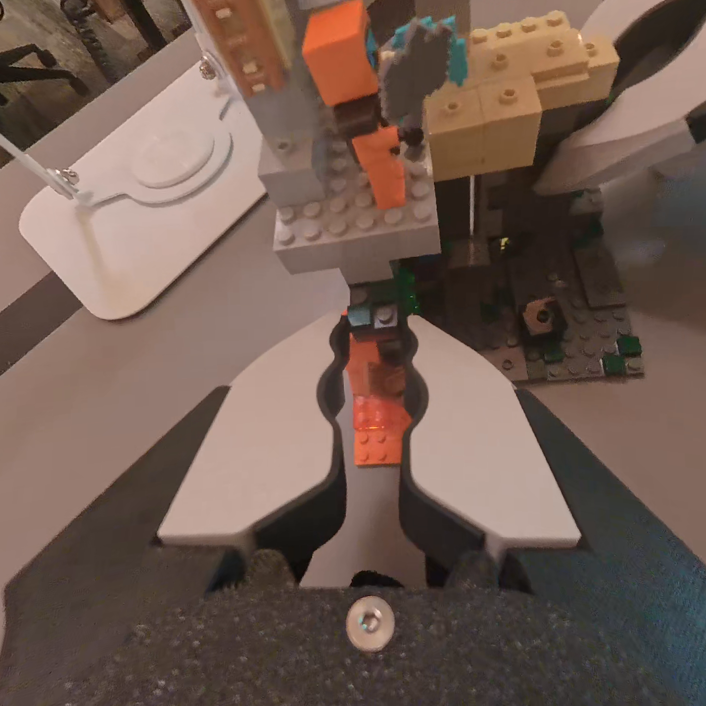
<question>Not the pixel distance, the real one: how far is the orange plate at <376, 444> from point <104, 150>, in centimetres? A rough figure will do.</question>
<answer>32 centimetres</answer>
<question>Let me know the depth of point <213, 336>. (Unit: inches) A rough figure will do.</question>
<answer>9 inches</answer>
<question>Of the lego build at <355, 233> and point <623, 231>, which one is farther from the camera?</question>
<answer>Point <623, 231></answer>
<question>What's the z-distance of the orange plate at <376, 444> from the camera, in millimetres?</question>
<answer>180 millimetres</answer>
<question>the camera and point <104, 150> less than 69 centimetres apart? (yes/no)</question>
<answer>Yes</answer>
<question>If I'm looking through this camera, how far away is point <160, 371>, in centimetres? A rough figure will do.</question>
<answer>23 centimetres</answer>
